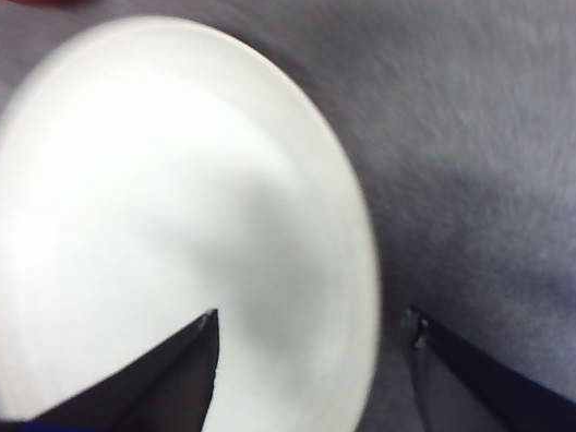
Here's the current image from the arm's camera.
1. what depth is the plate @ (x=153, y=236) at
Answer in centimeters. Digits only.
21.6
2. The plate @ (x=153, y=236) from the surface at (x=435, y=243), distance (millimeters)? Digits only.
120
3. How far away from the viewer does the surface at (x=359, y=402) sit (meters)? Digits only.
0.156
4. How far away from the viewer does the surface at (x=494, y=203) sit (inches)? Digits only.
5.9
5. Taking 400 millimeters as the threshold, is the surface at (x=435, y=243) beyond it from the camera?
No.
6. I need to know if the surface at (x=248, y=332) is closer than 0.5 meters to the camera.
Yes.
